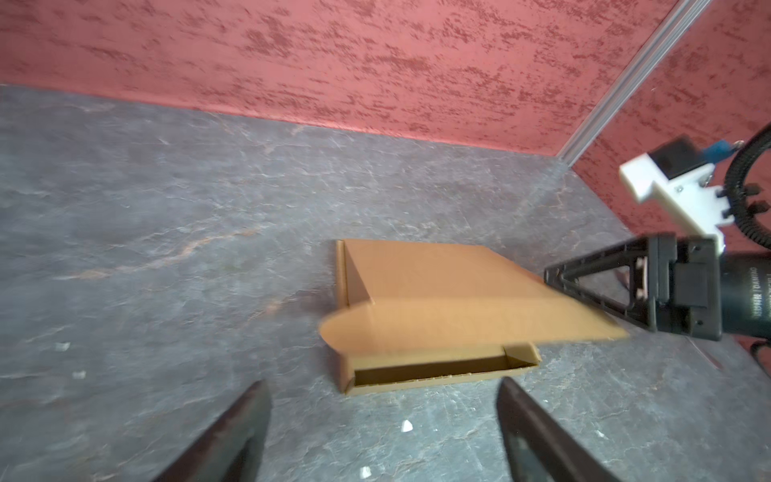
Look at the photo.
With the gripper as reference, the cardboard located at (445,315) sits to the right.
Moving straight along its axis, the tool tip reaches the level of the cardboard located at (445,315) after 8 cm.
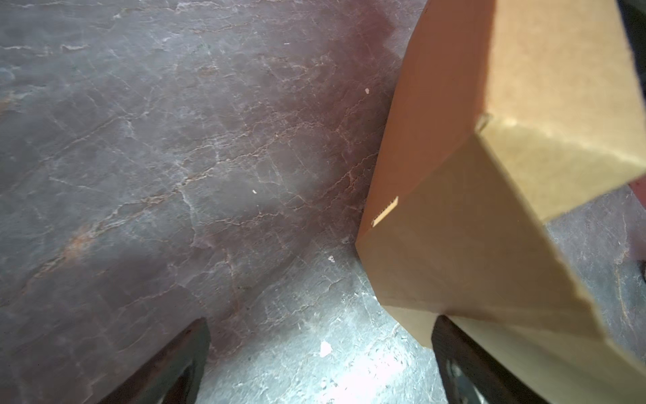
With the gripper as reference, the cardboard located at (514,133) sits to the right.
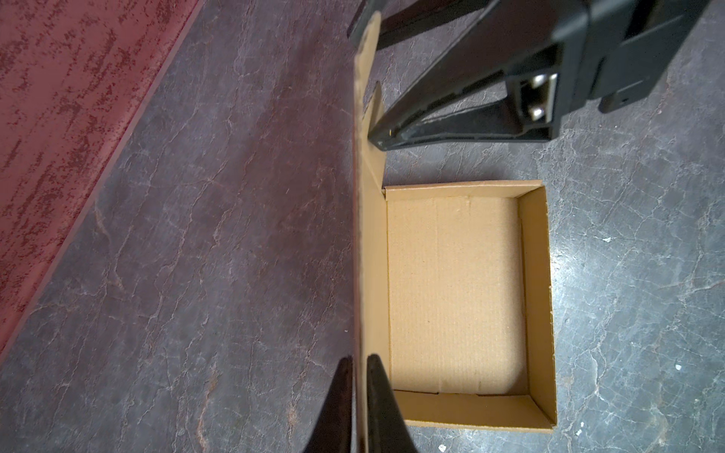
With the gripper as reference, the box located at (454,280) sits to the right.
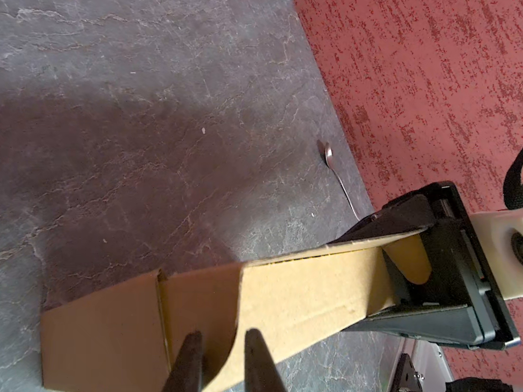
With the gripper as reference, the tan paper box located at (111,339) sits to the left.
